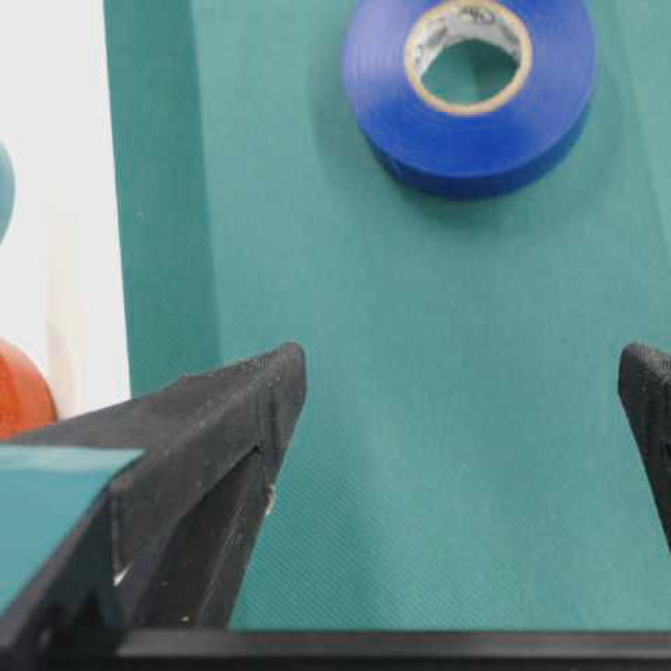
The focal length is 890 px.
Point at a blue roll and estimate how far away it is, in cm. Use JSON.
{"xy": [489, 147], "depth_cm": 24.6}
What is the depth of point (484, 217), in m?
0.261
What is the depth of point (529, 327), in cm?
25.1
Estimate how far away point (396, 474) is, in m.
0.244
